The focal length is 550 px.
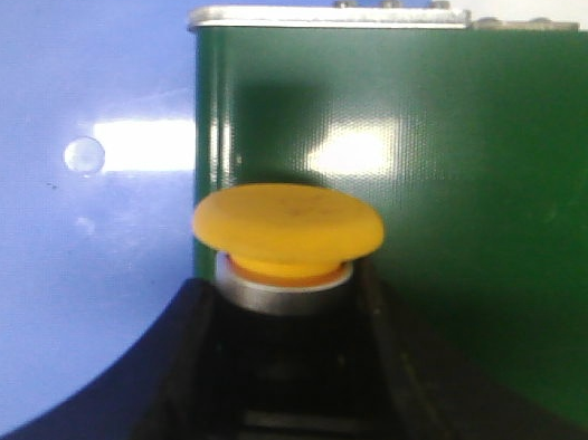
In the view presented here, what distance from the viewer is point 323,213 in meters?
0.114

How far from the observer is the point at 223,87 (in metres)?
0.140

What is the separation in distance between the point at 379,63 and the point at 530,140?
4.3cm

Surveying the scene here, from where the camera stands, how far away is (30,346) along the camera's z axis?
0.220 meters

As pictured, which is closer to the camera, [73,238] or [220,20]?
[220,20]

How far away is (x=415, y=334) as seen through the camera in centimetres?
9.5

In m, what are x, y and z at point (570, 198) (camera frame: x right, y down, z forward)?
(0.071, -0.006, 0.144)

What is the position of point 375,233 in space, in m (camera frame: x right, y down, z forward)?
(0.017, 0.003, 0.114)

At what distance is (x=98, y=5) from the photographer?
0.200m

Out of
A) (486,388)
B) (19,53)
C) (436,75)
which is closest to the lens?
(486,388)

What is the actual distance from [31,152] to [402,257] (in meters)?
0.147

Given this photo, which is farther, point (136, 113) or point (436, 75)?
point (136, 113)

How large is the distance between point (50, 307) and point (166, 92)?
9.6cm

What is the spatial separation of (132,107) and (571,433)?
7.07 inches

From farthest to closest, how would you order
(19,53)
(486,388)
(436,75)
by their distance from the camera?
(19,53) > (436,75) > (486,388)

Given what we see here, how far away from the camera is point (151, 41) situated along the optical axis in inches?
7.95

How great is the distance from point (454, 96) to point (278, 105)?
45 mm

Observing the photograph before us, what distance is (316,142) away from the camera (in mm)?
141

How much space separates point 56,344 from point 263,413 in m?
0.180

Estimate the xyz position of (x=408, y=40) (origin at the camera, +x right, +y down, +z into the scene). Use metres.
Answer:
(0.029, -0.046, 0.139)

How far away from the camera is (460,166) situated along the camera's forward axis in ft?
0.466

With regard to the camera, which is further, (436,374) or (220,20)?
(220,20)

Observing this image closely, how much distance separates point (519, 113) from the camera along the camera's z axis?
0.462ft
